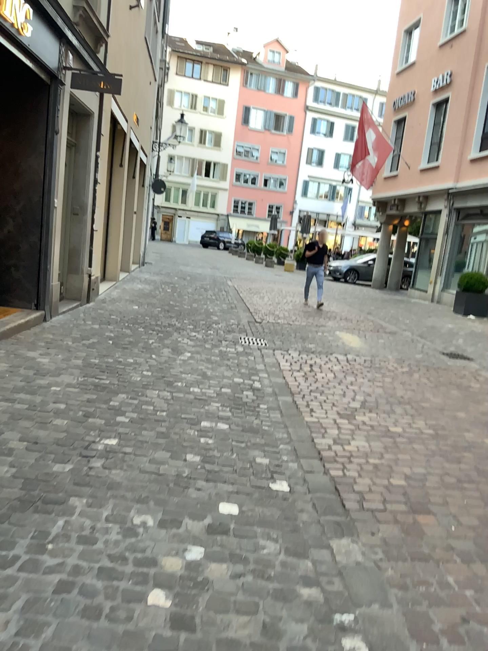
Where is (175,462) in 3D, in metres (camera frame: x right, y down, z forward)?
(-0.38, 0.81, 3.04)

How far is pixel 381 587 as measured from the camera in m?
2.13

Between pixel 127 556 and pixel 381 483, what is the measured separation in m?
1.61

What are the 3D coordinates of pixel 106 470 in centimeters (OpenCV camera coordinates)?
(-70, 78, 280)

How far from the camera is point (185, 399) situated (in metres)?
4.18

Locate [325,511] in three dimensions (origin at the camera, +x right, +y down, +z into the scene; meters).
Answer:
(0.42, 0.98, 2.75)

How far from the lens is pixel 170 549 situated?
2197mm

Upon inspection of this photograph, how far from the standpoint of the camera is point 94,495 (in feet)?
8.28

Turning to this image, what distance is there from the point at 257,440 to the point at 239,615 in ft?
5.69

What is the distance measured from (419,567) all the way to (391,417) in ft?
6.92

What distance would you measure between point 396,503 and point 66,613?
179 cm

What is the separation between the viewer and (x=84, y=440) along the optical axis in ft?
10.3

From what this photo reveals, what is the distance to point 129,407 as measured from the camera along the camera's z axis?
12.5 ft

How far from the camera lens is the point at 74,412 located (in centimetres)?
353

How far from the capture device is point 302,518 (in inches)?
104

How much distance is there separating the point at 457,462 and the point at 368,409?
1.21 metres

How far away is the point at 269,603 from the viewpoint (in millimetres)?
1973
